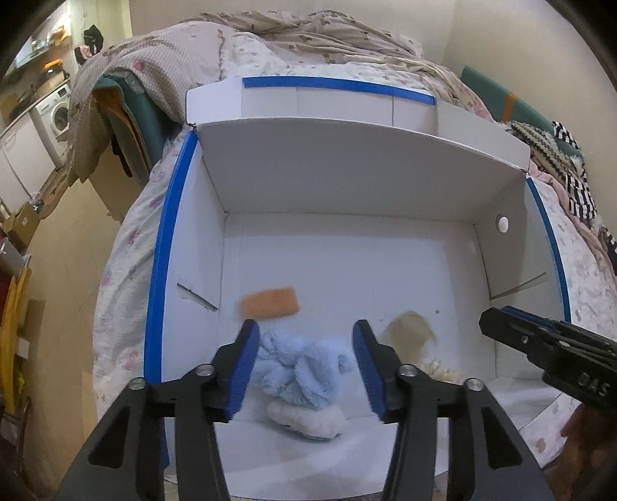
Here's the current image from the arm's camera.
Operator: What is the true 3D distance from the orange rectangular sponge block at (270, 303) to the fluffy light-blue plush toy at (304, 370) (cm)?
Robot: Roughly 7.4 centimetres
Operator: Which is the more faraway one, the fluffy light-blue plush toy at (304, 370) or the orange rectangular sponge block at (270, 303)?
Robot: The orange rectangular sponge block
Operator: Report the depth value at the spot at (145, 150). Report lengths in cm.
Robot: Roughly 35.3 centimetres
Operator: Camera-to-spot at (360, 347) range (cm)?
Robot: Roughly 10.3 centimetres
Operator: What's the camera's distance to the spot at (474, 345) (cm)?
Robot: Roughly 21.8 centimetres
